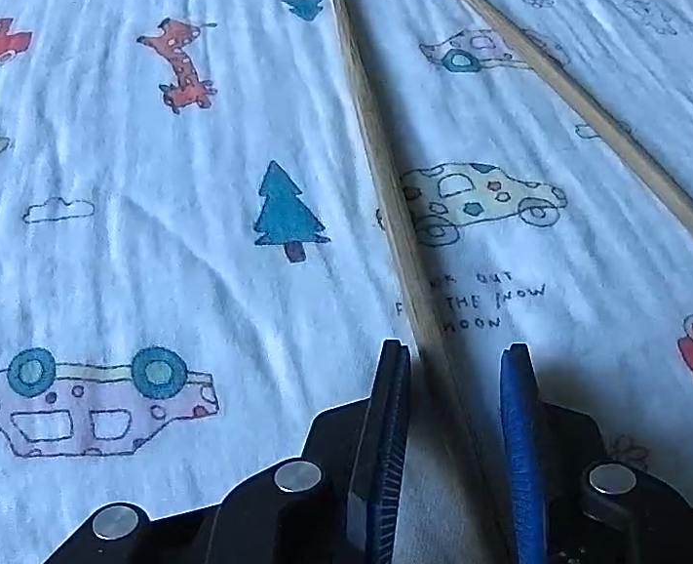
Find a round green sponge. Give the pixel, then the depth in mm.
I can't answer that: there isn't a round green sponge in the photo.

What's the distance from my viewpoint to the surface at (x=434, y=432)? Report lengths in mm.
Somewhere near 124 millimetres.

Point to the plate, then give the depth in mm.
I can't see the plate here.

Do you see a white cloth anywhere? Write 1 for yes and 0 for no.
1

